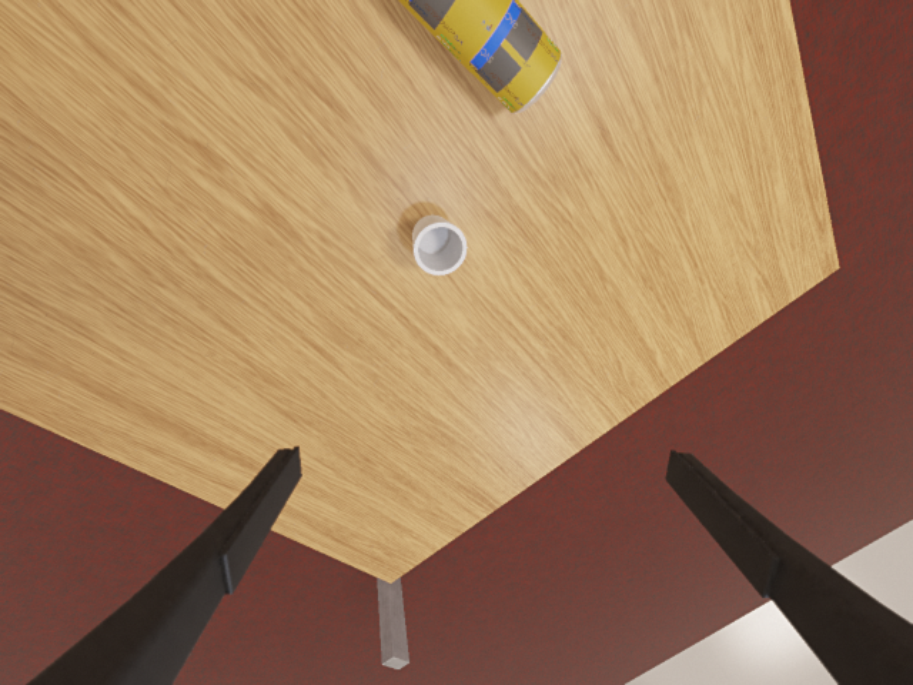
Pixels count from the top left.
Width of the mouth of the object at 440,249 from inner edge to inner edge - 39 mm
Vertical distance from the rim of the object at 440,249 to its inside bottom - 37 mm
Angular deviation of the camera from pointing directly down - 33°
